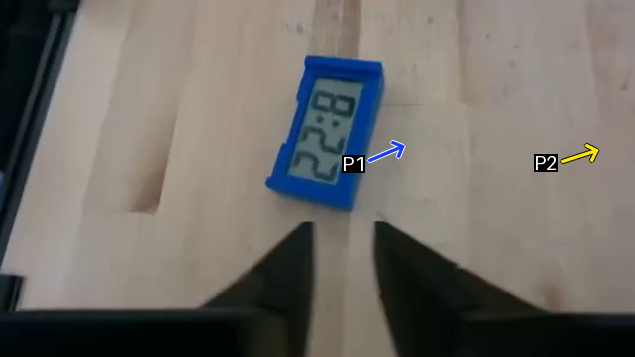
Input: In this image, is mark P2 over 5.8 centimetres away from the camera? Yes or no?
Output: Yes.
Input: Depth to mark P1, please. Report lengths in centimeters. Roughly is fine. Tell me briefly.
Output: 16 centimetres.
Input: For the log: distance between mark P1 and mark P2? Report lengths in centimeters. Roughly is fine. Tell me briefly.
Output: Looks like 7 centimetres.
